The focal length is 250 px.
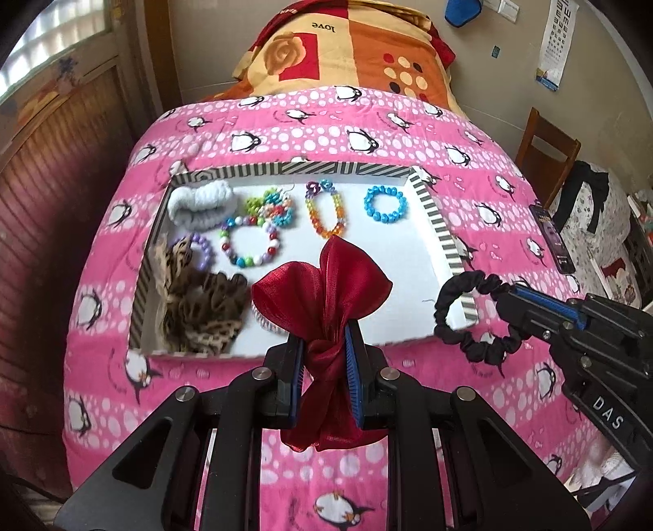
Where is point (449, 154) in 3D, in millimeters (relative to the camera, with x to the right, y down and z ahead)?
(240, -214, 399)

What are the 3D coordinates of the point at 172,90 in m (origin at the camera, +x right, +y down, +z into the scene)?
(-0.460, -0.543, 0.523)

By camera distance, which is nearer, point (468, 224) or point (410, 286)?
point (410, 286)

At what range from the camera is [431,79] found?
45.5cm

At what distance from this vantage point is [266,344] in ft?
0.715

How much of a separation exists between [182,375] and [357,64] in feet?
2.088

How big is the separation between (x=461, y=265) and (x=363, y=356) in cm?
20.2

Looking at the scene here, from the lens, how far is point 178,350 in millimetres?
179

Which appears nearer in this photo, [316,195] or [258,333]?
[258,333]

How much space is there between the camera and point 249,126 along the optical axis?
1.234 feet

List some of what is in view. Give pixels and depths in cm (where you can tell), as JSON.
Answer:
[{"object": "multicoloured bead bracelet", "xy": [251, 243]}, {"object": "orange bead bracelet", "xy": [327, 215]}, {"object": "leopard scrunchie", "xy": [204, 311], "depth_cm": 20.2}, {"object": "white scrunchie", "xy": [202, 204], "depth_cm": 24.7}, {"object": "red ribbon bow", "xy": [323, 282], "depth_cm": 11.6}, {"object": "striped tray", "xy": [433, 217], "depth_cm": 28.5}]

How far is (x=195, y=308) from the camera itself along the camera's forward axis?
0.197m

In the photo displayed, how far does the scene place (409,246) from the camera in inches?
11.44

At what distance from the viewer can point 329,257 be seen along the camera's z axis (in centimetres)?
12.1

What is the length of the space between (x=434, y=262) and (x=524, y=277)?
0.173 metres

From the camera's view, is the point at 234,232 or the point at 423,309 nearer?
the point at 423,309

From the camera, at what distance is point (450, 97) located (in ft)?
1.574

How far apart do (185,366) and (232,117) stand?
0.422 meters
